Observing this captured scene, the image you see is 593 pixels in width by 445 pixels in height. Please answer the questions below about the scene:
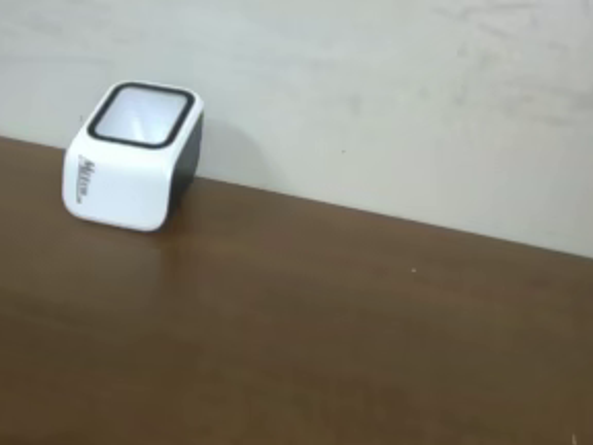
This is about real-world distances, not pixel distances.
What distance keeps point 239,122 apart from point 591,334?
349 millimetres

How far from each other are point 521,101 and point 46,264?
0.405 meters

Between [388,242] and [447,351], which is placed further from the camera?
[388,242]

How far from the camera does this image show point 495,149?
595 millimetres

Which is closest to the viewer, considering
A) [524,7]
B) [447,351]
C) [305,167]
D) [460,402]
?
[460,402]

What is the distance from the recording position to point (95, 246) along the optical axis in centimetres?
50.6

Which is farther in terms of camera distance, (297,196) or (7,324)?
(297,196)

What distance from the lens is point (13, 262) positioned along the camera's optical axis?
46.7 cm

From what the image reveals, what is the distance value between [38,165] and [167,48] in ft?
0.548

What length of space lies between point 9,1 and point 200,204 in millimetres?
275

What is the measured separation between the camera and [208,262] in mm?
507

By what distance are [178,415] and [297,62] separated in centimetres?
35.4

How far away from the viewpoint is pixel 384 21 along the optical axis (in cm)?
57.4

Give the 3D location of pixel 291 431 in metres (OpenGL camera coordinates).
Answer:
(-0.003, -0.113, -0.356)

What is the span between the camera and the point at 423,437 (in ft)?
1.203

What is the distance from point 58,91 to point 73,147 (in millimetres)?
159

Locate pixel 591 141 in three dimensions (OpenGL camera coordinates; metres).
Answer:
(0.245, 0.067, -0.576)

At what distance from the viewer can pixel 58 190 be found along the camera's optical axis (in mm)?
588

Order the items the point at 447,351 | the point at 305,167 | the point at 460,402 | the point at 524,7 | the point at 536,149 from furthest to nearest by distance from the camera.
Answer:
the point at 305,167, the point at 536,149, the point at 524,7, the point at 447,351, the point at 460,402

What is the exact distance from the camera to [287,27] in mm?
591

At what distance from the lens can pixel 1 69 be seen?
66.3cm

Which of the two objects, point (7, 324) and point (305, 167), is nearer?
point (7, 324)

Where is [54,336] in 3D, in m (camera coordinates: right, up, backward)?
(-0.148, -0.070, -0.397)
